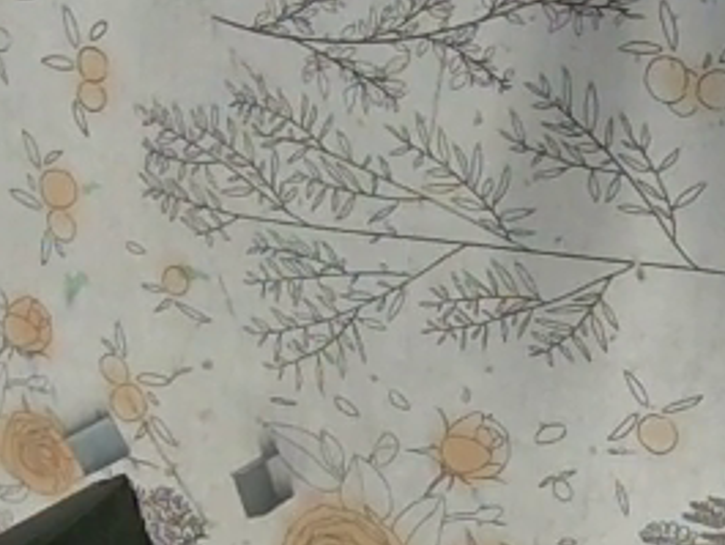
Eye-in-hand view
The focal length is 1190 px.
I'd like the distance from the camera to the point at (480, 513). Answer in centimeters. Just the number.
28.6
How much farther from the viewer is the point at (25, 313) than the point at (414, 168)? Answer in centimeters. Just the number.
7.3
Quick check: how far is the point at (414, 168) from the point at (562, 272)? Answer in centimeters. Just the number.
4.2
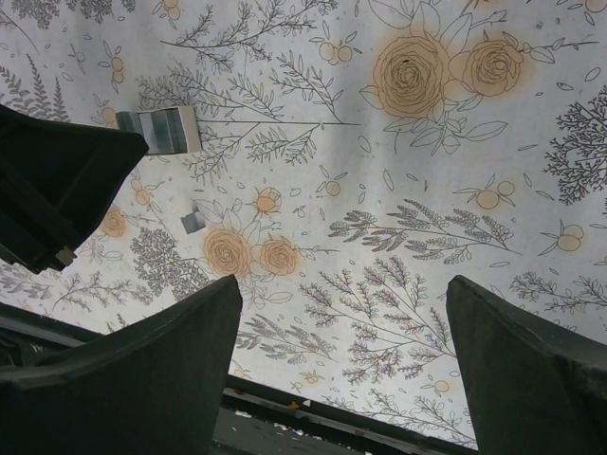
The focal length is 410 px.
I'd like the distance from the camera to the point at (584, 138). Answer in centimeters. Just the number.
18.6
How much farther from the viewer is the point at (326, 169) than the point at (490, 63)? Answer in centimeters. Just the number.
5.4
Quick check: how far is the point at (159, 434) from the point at (326, 169)? Answer in centimeters. Just the number.
18.4
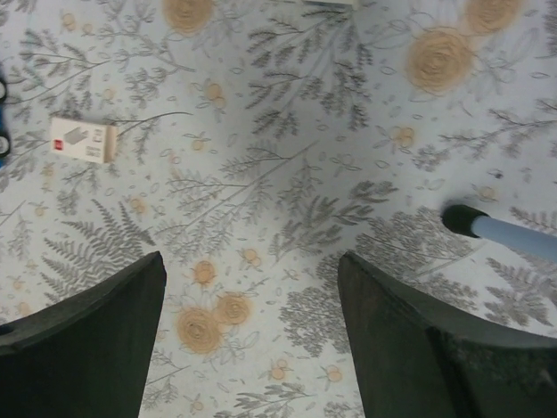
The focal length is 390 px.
I'd like the distance from the camera to the point at (363, 179). Answer in centimeters. Just the number.
28.2
How much farther from the viewer is the point at (462, 34) than the point at (363, 362)? Answer in centimeters. Just the number.
13.2
Quick check: how far is the point at (348, 291) from the point at (240, 171)? Answer in centimeters. Just the number.
18.1
